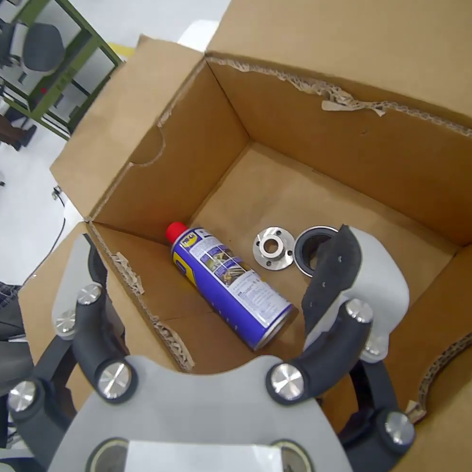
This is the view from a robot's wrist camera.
Operator: In three-dimensional space, how far apart are the open brown cardboard box @ (343,138) and the blue red-capped spray can @ (229,286) in centimeters? Number only.
Robot: 18.5
Operator: Out of the blue red-capped spray can and the open brown cardboard box, which one is the farther away?
Robot: blue red-capped spray can
Operator: More than 3 cm wide: is that true of the blue red-capped spray can?
Robot: Yes.
